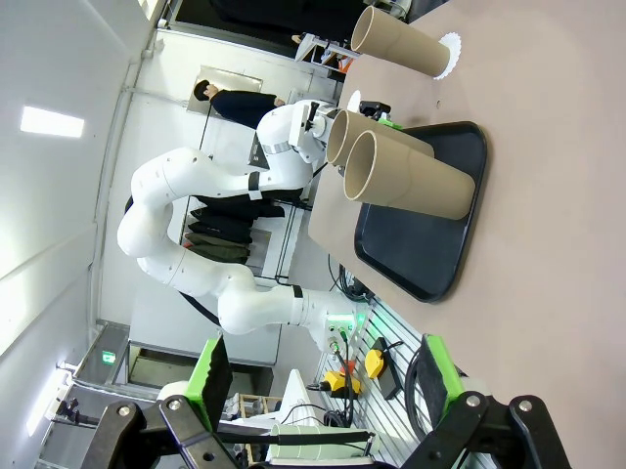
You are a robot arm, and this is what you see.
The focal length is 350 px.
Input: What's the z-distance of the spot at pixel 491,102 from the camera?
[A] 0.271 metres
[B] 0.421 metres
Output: B
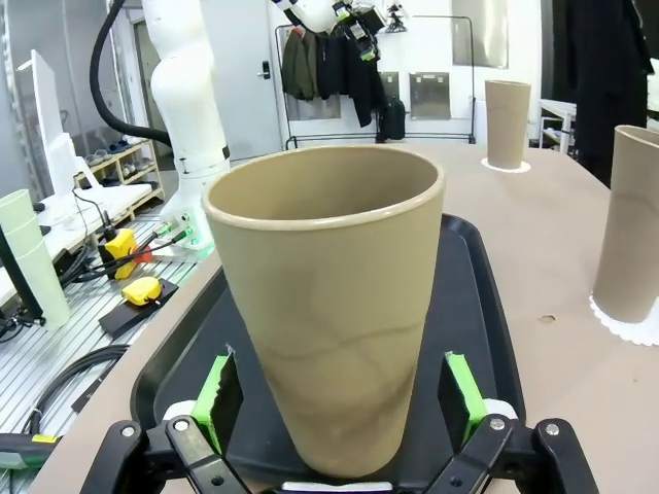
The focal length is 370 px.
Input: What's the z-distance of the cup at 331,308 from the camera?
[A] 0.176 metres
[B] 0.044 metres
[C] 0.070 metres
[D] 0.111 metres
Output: D
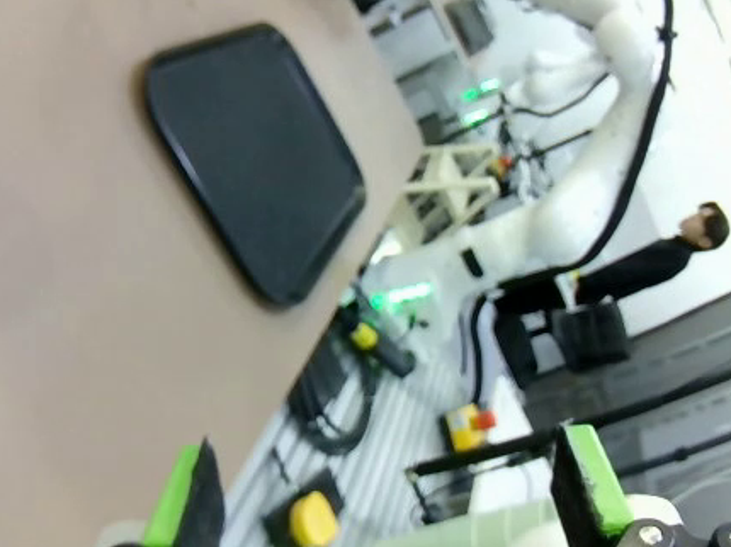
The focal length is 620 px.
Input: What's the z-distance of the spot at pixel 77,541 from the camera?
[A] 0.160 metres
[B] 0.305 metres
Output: B
